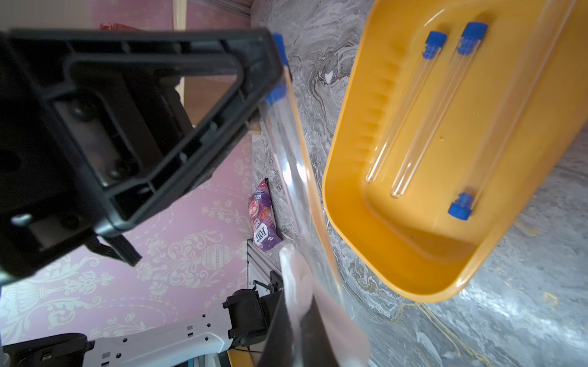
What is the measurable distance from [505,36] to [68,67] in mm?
264

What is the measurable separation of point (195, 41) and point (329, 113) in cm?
30.3

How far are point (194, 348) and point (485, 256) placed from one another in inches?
16.10

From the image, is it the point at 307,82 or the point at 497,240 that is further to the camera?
the point at 307,82

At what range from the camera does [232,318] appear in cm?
39.5

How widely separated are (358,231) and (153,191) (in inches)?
8.52

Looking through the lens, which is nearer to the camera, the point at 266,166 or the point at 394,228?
the point at 394,228

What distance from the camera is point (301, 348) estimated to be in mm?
64

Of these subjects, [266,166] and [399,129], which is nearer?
[399,129]

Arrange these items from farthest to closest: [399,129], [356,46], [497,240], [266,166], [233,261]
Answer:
1. [233,261]
2. [266,166]
3. [356,46]
4. [399,129]
5. [497,240]

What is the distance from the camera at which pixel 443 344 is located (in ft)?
0.70

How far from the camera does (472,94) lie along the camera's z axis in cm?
18.0

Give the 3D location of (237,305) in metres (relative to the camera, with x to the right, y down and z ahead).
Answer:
(-0.111, 0.223, 0.414)

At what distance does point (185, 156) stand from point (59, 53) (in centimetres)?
4.6

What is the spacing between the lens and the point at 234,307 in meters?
0.41

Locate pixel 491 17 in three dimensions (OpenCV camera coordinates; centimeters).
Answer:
(16.0, -12.6, 16.8)

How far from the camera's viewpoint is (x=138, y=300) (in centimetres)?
61.1

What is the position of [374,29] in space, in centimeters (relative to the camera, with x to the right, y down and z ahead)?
(7.9, -14.0, 20.2)

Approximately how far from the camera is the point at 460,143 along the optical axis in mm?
190

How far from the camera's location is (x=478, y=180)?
0.18 m

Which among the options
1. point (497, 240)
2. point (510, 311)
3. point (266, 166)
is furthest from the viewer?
point (266, 166)

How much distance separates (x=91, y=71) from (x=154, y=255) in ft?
2.26

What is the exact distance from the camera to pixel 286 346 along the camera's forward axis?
0.213ft
